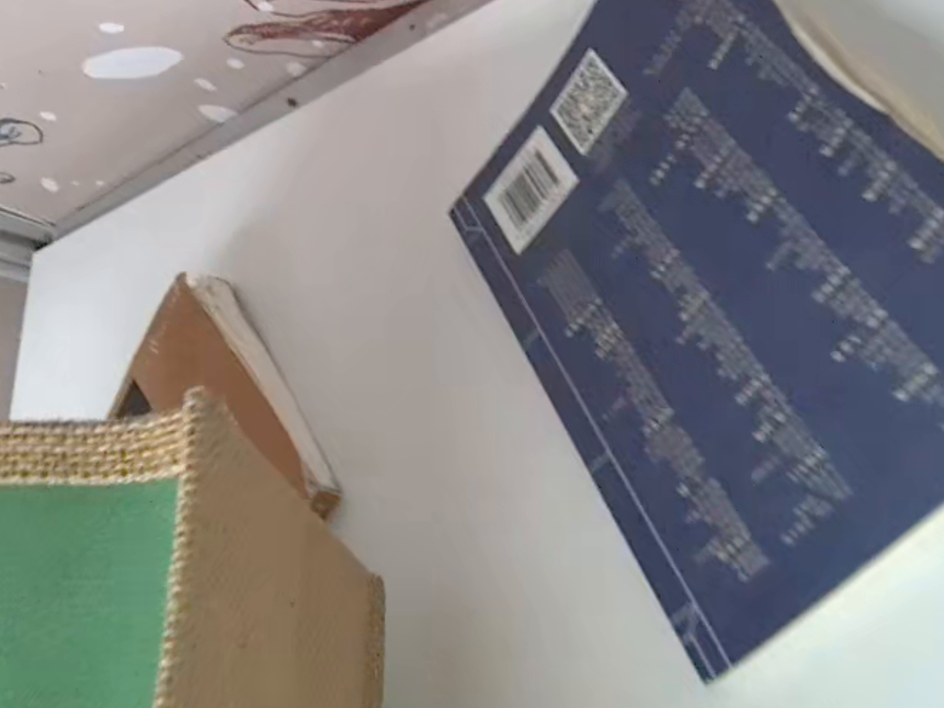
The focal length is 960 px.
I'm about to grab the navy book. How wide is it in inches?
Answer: The breadth of the navy book is about 4.9 inches.
